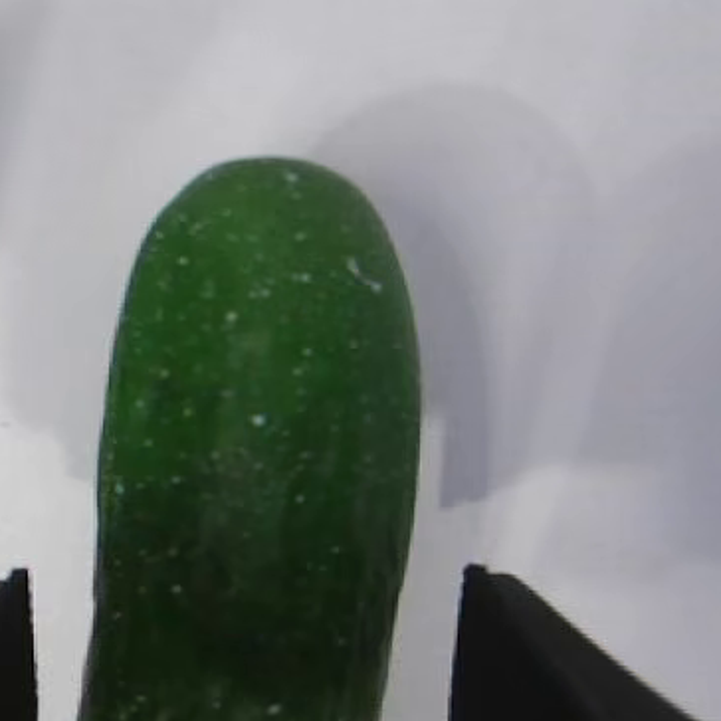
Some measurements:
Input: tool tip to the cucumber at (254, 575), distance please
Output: 1.0 centimeters
